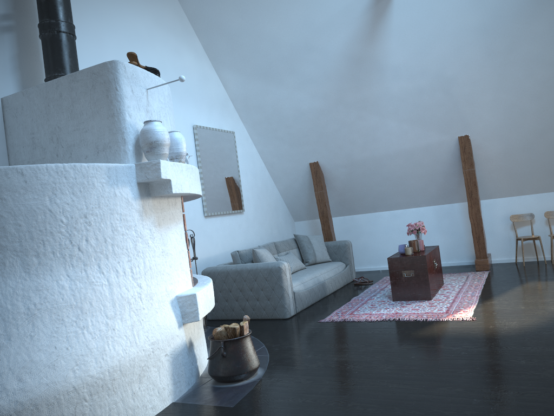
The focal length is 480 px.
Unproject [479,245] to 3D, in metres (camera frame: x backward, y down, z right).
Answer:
(-6.71, 0.53, 2.83)

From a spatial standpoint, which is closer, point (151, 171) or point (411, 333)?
point (151, 171)

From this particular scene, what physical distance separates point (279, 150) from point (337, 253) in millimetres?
1841

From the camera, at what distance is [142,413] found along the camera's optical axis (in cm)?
287

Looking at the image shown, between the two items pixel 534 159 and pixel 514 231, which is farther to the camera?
pixel 514 231

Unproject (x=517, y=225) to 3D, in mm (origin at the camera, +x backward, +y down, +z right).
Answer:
(-6963, 247, 3490)

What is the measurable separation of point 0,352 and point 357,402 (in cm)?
193

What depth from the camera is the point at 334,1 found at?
225 inches

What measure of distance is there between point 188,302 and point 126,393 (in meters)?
0.80

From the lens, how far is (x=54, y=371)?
244cm

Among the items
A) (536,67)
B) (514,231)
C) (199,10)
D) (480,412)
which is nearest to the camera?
(480,412)

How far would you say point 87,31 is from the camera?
4828 millimetres

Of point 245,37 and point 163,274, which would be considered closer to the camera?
point 163,274

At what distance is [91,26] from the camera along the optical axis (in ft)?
16.0

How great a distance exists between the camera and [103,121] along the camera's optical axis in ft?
10.7

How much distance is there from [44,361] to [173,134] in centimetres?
173

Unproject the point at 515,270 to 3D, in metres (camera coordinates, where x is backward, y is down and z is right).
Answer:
(-6.36, 0.82, 3.16)

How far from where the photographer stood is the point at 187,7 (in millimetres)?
6290

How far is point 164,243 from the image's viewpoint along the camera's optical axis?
3.40m

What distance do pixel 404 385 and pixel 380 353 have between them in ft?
2.17

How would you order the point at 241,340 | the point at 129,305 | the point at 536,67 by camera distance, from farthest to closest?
the point at 536,67
the point at 241,340
the point at 129,305

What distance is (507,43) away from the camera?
5.53 m

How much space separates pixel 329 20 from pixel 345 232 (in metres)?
3.58
